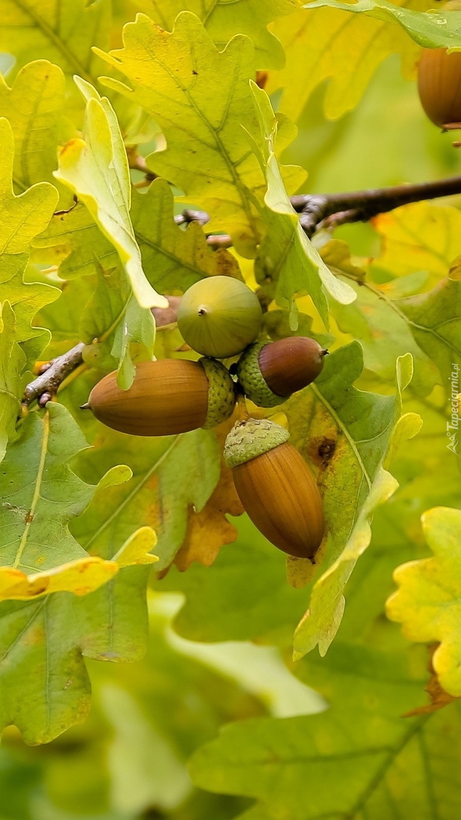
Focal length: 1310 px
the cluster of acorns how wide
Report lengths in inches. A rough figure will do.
2 inches
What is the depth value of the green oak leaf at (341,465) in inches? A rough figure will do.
11 inches
